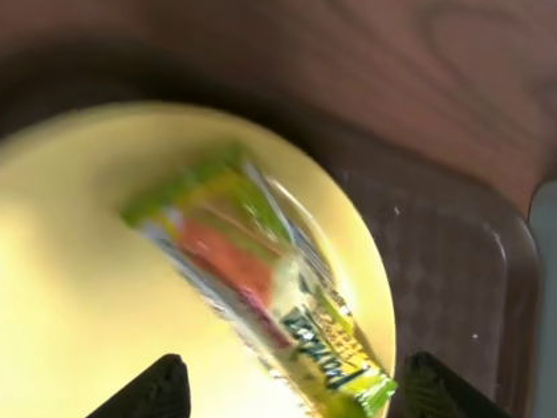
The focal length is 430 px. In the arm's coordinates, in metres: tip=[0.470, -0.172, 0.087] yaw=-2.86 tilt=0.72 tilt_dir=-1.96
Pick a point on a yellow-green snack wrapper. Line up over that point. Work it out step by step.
Yellow-green snack wrapper: pixel (261, 296)
Going straight down, the gripper lands at: (185, 324)
Error right in the image ~ 0.027 m
Error up in the image ~ 0.012 m
Image right, in the arm's axes = (cos(yaw), sin(yaw)) = (cos(-2.86), sin(-2.86)) = (-0.961, -0.278)
Image up, in the arm's axes = (-sin(yaw), cos(yaw)) = (0.278, -0.961)
Move = error right * image right + error up * image up = 0.027 * (-0.961, -0.278) + 0.012 * (0.278, -0.961) = (-0.023, -0.019) m
New position = tip + move = (0.470, -0.172) + (-0.023, -0.019) = (0.447, -0.191) m
Distance to move = sqrt((-0.023)**2 + (-0.019)**2) = 0.030 m
Lined up to begin with (within 0.02 m)? 0.030 >= 0.02, so no
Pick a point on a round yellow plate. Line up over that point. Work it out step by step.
Round yellow plate: pixel (11, 276)
Going straight down, the gripper lands at: (185, 324)
Error right in the image ~ -0.060 m
Error up in the image ~ 0.019 m
Image right, in the arm's axes = (cos(yaw), sin(yaw)) = (cos(-2.86), sin(-2.86)) = (-0.961, -0.278)
Image up, in the arm's axes = (-sin(yaw), cos(yaw)) = (0.278, -0.961)
Move = error right * image right + error up * image up = -0.060 * (-0.961, -0.278) + 0.019 * (0.278, -0.961) = (0.063, -0.002) m
New position = tip + move = (0.470, -0.172) + (0.063, -0.002) = (0.533, -0.174) m
Distance to move = sqrt(0.063**2 + (-0.002)**2) = 0.063 m
Lined up to begin with (within 0.02 m)? 0.063 >= 0.02, so no
